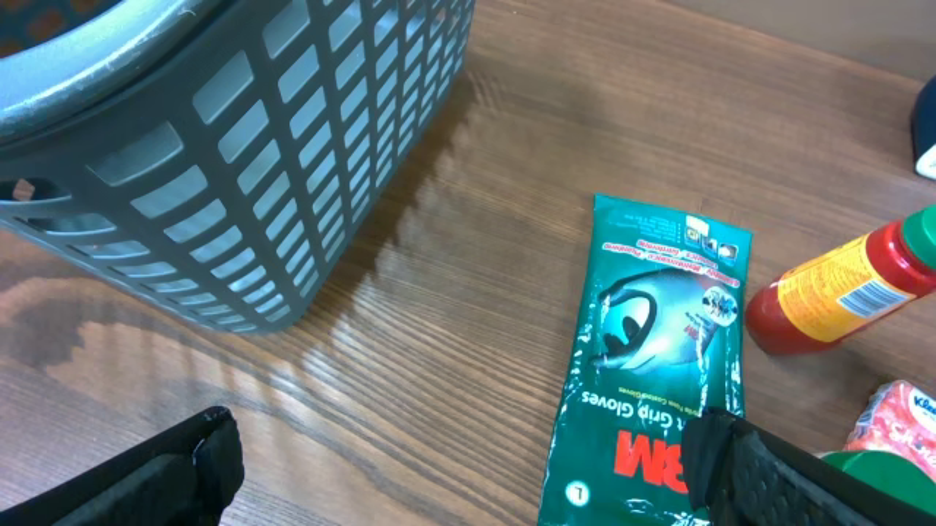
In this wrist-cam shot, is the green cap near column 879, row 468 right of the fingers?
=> yes
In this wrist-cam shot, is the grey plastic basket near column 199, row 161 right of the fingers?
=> no
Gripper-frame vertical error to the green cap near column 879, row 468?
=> 14.9cm down
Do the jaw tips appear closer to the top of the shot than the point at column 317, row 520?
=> yes
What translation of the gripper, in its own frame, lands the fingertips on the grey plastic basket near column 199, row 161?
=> 9.4cm left, 3.2cm up, 9.3cm forward
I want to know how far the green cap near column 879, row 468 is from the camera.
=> around 26.7cm
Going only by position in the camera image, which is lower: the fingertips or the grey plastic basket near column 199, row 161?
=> the fingertips
